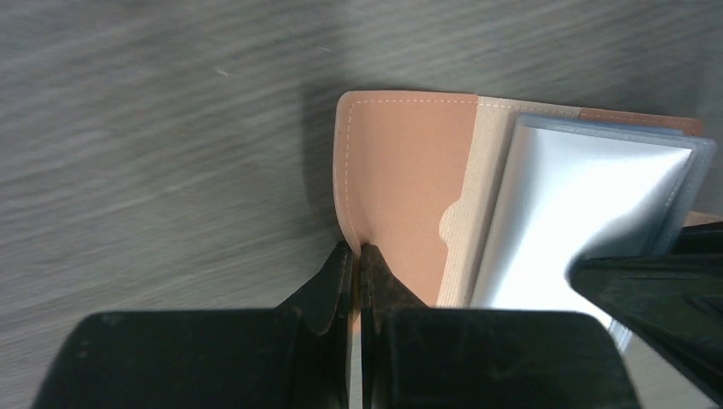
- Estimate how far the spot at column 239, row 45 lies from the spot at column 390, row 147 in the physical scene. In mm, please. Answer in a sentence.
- The distance from the spot at column 390, row 147 to the spot at column 239, row 45 is 61 millimeters.
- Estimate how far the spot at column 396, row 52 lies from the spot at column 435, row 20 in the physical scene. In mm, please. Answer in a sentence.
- The distance from the spot at column 435, row 20 to the spot at column 396, row 52 is 17 millimeters.
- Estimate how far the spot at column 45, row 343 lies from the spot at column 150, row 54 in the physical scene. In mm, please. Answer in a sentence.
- The distance from the spot at column 150, row 54 to the spot at column 45, row 343 is 122 millimeters.
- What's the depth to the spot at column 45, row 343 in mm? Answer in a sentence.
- The distance from the camera to the spot at column 45, row 343 is 145 millimeters.
